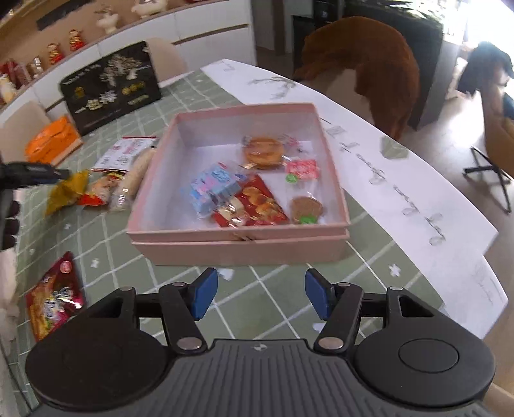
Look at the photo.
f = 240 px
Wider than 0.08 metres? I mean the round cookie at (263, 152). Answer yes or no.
No.
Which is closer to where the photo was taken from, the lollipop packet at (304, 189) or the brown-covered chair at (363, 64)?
lollipop packet
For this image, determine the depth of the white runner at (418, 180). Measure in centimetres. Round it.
27
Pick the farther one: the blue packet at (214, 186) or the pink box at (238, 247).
blue packet
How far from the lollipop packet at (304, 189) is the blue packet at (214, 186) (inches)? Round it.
4
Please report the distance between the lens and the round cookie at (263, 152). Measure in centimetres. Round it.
30
